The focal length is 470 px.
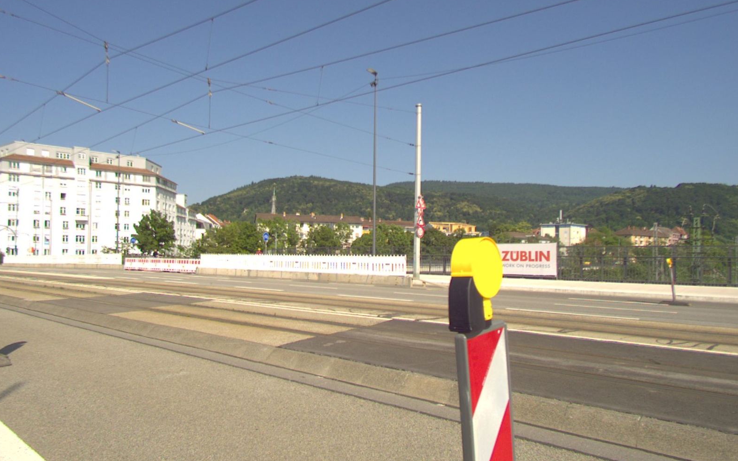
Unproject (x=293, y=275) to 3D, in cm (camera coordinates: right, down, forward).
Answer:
(-441, 253, 2673)

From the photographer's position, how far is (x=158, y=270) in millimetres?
36892

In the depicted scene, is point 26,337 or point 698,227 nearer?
point 26,337

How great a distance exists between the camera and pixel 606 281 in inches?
976

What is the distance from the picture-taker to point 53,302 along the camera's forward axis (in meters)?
11.3

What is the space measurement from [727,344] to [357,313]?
5874 mm

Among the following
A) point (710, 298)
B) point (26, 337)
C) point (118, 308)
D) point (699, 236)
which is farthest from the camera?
point (699, 236)

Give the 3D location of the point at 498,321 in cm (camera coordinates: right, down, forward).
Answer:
(240, 165, 886)

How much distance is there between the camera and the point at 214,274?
31273mm

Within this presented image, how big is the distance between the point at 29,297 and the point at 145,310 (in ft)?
17.3

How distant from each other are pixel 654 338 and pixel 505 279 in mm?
20891

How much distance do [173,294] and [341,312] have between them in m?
6.87

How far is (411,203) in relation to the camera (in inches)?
1033

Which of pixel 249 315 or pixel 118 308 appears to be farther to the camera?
pixel 118 308

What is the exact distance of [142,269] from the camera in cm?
3859

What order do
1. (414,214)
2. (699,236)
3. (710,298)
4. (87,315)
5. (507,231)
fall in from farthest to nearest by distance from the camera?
(699,236)
(414,214)
(710,298)
(87,315)
(507,231)

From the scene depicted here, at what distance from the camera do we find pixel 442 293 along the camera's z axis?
19.4m

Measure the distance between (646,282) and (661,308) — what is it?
10610 mm

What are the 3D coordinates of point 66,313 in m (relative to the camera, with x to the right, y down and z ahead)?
(-6.59, 1.76, 9.62)

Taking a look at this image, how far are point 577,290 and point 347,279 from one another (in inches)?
421

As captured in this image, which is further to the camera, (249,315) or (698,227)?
(698,227)

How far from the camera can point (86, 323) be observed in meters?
8.84

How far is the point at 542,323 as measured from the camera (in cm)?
869
